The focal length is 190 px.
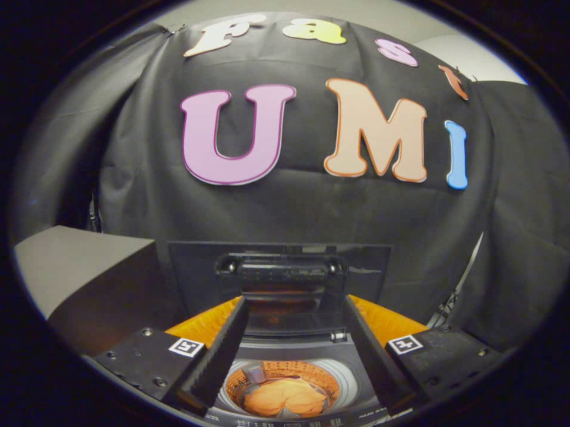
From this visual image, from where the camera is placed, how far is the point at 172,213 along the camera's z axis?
47.0 centimetres

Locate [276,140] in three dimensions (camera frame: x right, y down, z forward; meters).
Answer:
(-0.022, -0.194, 0.423)

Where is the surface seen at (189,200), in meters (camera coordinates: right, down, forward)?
(-0.248, -0.040, 0.462)

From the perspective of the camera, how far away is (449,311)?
74.6 cm

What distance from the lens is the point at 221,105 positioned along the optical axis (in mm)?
398

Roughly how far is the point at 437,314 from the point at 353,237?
89.7 centimetres

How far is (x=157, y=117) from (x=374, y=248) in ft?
2.12

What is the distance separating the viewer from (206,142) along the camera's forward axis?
1.389ft

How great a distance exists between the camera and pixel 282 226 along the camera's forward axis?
47.8 centimetres

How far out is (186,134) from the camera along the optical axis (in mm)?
415

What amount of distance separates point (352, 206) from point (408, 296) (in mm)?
477

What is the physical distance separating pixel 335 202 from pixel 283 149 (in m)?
0.19

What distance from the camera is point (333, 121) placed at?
41.3 cm

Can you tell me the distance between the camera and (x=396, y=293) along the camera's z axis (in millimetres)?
542

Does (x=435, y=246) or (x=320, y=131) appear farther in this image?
(x=435, y=246)

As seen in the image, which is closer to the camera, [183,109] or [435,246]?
[183,109]

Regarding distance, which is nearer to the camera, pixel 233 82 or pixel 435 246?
pixel 233 82
